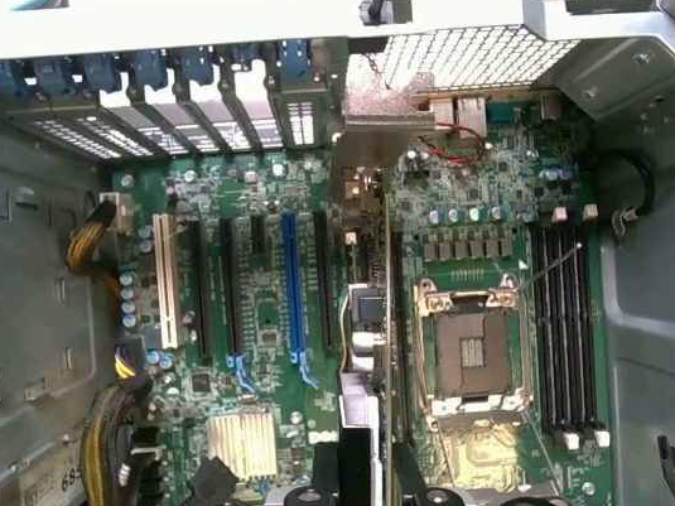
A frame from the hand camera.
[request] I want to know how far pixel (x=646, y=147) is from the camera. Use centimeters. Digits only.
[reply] 28.5
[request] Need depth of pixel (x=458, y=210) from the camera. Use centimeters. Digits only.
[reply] 33.1
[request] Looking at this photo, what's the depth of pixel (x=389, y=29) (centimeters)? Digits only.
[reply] 18.4
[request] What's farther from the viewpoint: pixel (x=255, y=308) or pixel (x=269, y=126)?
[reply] pixel (x=255, y=308)
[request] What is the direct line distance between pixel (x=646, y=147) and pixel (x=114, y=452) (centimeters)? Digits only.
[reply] 33.5
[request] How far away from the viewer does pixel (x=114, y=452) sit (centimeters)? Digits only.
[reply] 24.8
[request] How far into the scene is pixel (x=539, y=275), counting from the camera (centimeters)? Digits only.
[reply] 30.2
